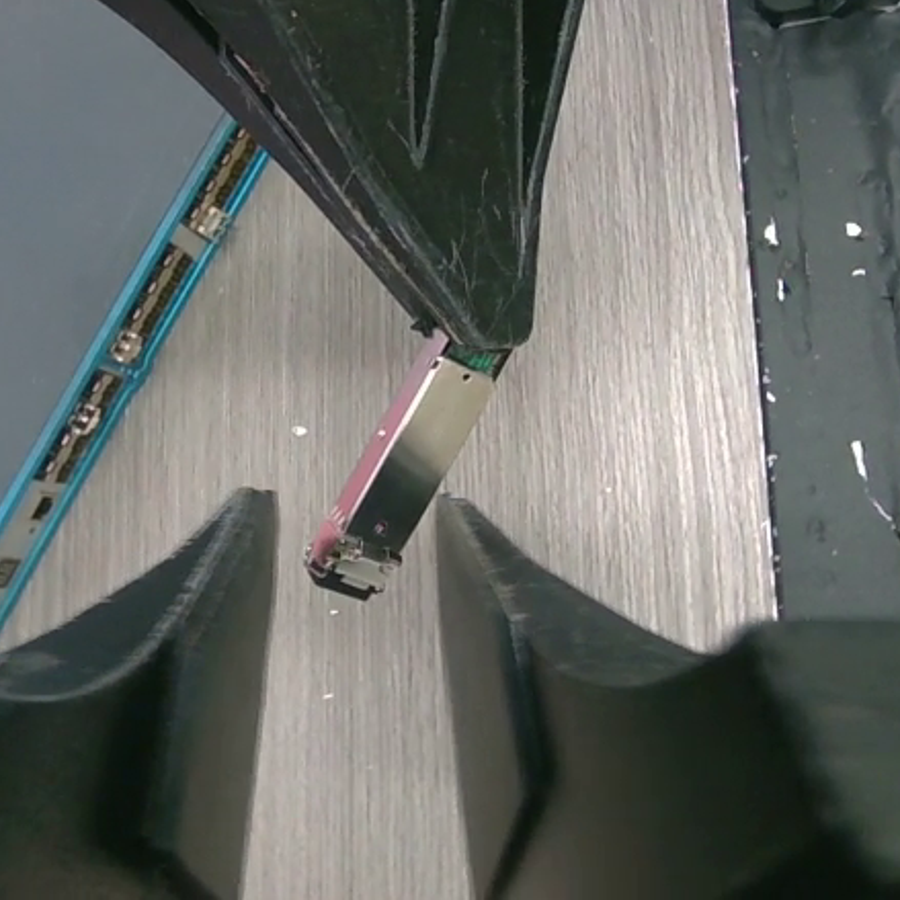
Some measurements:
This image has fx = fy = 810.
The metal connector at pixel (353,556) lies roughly 0.008 meters from the fingertips.
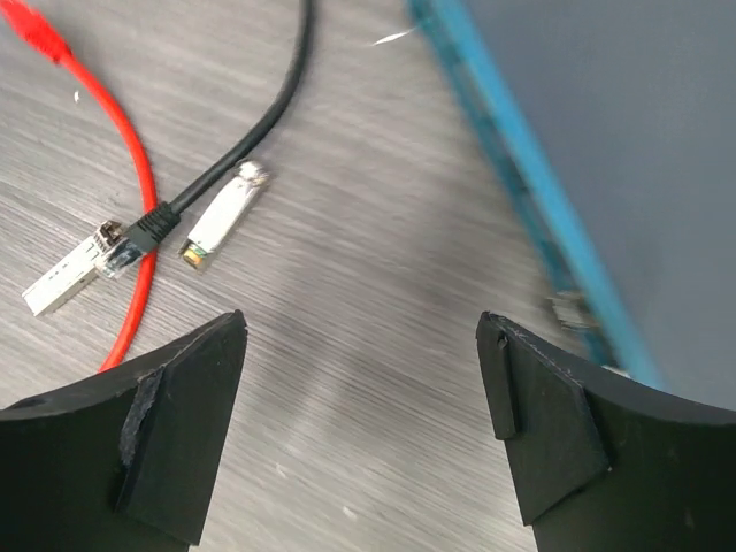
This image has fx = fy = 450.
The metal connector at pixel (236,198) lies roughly 0.094 meters from the fingertips.
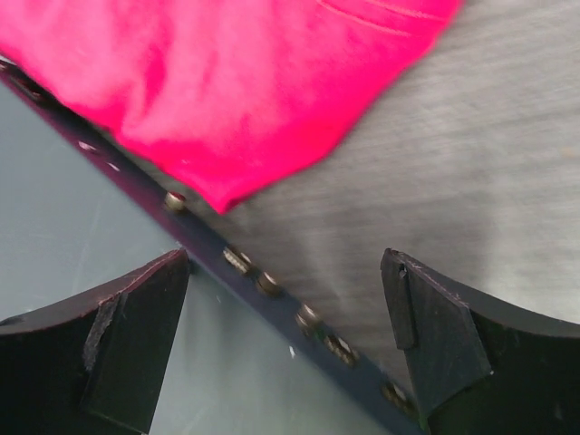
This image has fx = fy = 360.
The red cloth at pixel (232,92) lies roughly 0.090 meters from the fingertips.
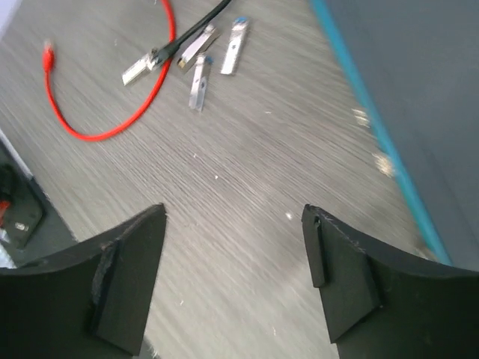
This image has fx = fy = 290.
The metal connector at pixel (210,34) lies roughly 0.227 meters from the fingertips.
